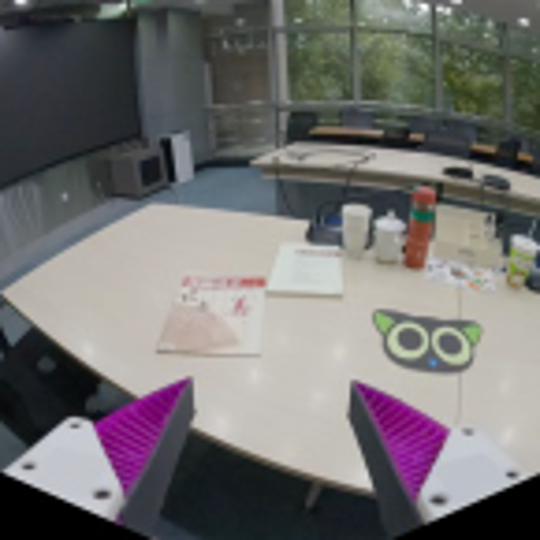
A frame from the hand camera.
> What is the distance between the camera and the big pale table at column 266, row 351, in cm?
about 61.0 cm
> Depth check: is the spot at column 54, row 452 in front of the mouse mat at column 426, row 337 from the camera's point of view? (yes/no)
yes
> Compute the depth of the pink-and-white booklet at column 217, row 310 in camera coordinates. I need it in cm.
about 72.7 cm
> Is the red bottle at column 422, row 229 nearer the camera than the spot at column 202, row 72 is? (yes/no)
yes
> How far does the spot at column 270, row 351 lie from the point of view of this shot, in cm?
about 61.0 cm
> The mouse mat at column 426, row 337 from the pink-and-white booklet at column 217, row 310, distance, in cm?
about 45.7 cm
